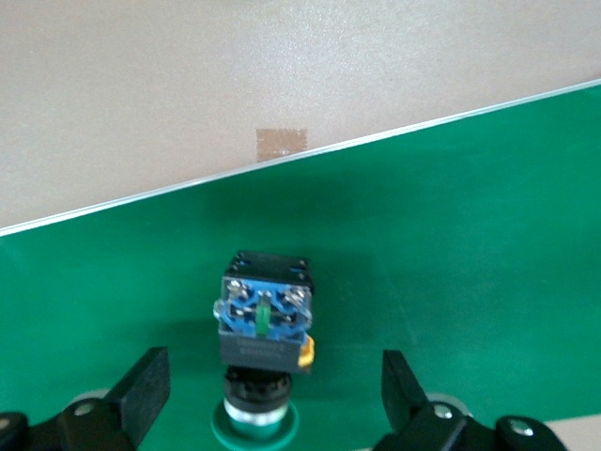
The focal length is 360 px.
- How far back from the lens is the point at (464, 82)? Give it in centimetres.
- About 19.7cm.
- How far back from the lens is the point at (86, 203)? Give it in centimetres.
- About 22.9cm.
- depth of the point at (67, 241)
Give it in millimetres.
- About 160mm.
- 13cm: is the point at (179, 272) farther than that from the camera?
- Yep.
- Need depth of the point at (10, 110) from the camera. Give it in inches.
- About 8.5in.
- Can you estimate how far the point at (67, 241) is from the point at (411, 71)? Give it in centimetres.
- About 19.1cm.
